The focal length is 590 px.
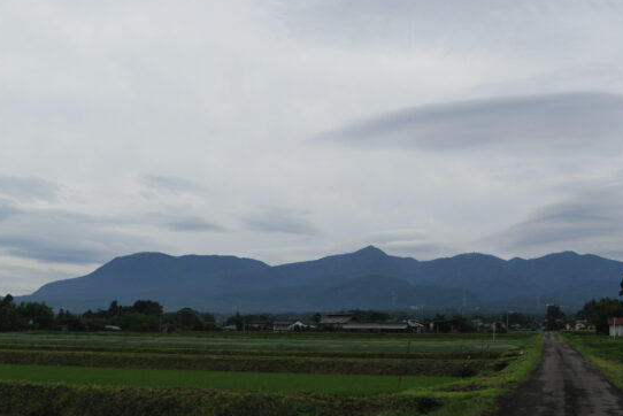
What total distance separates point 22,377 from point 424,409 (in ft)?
91.0

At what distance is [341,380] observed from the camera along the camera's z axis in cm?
3944

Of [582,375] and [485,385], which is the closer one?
[485,385]

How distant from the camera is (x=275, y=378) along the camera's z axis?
133 ft

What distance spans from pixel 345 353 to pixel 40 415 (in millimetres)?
38463

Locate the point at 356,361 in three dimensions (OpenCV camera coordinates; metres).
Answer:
(4.00, 13.41, 51.80)

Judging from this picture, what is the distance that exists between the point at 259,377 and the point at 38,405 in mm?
15648

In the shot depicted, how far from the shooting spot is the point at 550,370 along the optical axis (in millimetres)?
42140

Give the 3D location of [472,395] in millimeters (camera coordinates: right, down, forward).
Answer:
(7308, 8507, 26609)

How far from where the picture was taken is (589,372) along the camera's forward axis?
1582 inches

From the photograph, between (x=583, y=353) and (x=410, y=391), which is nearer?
(x=410, y=391)

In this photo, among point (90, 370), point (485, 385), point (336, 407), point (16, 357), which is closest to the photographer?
point (336, 407)

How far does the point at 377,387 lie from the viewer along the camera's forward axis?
115 ft

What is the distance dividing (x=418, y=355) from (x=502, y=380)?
1036 inches

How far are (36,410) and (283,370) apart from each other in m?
22.6

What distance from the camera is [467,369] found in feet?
153

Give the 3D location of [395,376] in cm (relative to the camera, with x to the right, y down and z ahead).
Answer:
(639, 1270, 4460)

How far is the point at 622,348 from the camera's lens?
70300 millimetres

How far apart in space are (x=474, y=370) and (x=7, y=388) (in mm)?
32756

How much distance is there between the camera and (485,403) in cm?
2449

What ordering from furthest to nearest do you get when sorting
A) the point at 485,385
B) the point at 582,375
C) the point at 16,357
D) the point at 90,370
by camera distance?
the point at 16,357 → the point at 90,370 → the point at 582,375 → the point at 485,385

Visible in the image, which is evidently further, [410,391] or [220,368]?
[220,368]

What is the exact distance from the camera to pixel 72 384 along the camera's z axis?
31352 millimetres
